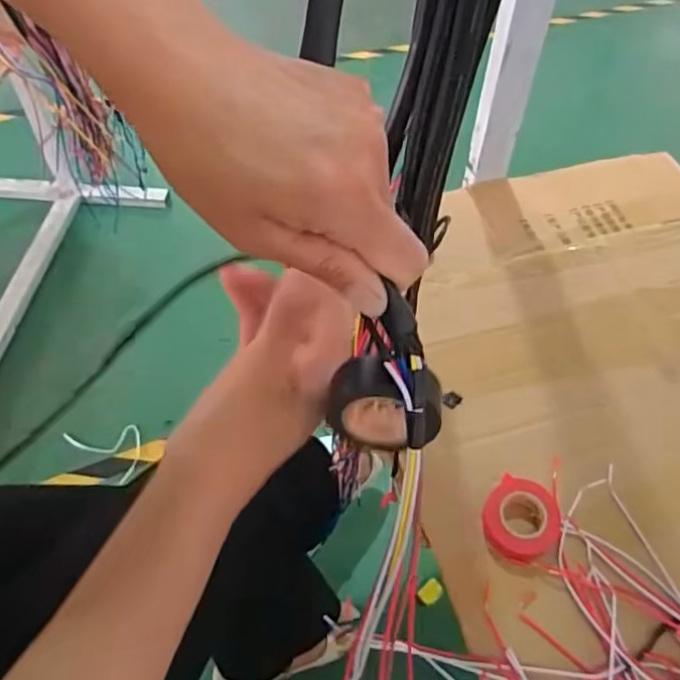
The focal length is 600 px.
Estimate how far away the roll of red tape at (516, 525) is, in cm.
47.6
